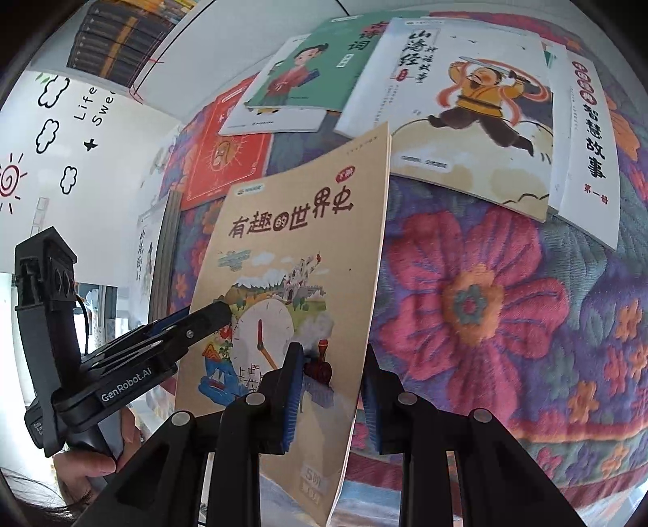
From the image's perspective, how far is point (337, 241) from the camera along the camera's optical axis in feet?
0.443

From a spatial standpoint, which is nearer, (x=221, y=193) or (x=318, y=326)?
(x=318, y=326)

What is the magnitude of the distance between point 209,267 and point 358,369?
6.13 inches

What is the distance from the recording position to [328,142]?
7.33 inches

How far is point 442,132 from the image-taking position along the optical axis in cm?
12.9

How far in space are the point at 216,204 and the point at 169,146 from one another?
0.436 meters

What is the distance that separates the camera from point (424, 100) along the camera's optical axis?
5.28 inches

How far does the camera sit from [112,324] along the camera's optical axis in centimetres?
123.9

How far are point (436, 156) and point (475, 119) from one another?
0.043 meters

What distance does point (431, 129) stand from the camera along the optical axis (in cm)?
13.3

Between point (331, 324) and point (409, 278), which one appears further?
point (409, 278)

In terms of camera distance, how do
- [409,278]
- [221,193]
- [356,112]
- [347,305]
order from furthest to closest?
[221,193] → [356,112] → [409,278] → [347,305]

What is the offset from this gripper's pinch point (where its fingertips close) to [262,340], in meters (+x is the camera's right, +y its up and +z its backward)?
(-0.041, 0.003, -0.021)

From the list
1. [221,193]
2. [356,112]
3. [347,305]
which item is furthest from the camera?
[221,193]

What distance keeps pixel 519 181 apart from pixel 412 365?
128 mm

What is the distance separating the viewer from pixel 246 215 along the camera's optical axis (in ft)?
0.641

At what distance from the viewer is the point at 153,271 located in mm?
288

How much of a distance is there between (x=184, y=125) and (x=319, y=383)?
64.5 centimetres

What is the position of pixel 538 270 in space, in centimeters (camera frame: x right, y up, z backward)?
(11.7, 0.9, -10.1)

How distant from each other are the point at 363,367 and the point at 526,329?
94mm

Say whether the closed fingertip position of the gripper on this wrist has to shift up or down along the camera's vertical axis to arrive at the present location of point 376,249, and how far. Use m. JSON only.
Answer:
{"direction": "up", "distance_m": 0.054}

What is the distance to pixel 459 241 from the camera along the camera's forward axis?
0.419 feet

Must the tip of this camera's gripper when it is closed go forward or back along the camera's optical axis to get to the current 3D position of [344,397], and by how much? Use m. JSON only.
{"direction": "back", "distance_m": 0.022}

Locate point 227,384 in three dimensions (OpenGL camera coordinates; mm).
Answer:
(-70, -69, -157)

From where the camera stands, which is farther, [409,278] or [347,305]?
[409,278]

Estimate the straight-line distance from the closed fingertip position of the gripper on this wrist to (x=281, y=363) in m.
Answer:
0.029

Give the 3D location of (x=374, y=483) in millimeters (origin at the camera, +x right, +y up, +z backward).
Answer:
(34, -142, -137)
